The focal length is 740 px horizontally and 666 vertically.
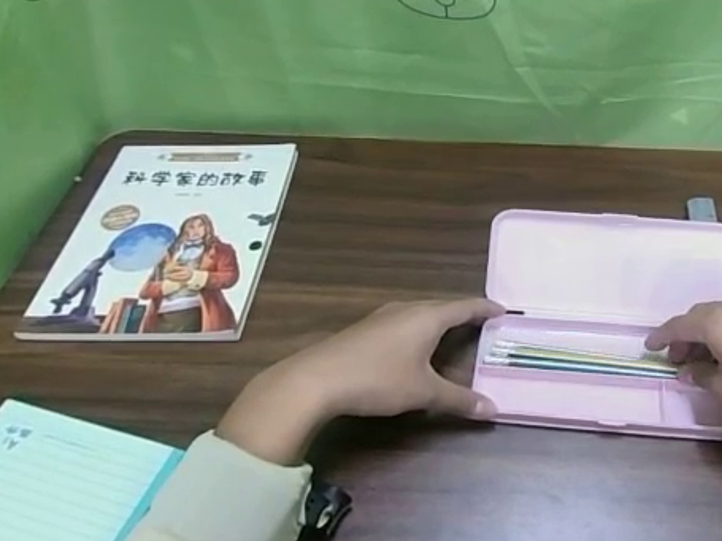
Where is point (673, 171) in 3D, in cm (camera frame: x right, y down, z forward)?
(30.1, -10.2, 67.1)

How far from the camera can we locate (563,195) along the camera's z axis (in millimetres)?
673

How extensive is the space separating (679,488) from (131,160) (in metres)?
0.584

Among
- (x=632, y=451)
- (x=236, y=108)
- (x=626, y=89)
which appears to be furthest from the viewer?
(x=236, y=108)

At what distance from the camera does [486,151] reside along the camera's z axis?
736 millimetres

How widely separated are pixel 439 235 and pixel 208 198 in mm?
218

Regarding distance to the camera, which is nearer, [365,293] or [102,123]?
[365,293]

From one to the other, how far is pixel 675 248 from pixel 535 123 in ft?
0.703

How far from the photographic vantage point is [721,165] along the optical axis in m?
0.668

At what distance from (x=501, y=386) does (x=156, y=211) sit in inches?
14.20

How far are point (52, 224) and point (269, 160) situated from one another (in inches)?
7.82

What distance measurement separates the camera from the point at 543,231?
0.570 m

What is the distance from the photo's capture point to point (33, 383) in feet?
2.063

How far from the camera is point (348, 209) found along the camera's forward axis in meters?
0.694

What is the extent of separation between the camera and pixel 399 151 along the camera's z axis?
752 mm

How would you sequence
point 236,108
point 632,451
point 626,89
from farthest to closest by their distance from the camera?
point 236,108
point 626,89
point 632,451

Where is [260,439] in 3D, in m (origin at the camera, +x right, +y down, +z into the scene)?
(-0.052, 0.102, 0.454)

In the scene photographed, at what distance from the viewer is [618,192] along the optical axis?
26.08 inches

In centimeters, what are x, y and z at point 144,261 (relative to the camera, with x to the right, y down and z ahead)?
(-17.7, -1.2, 68.0)

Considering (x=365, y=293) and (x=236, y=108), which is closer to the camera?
(x=365, y=293)

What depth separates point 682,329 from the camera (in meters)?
0.487

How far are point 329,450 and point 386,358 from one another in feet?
0.432
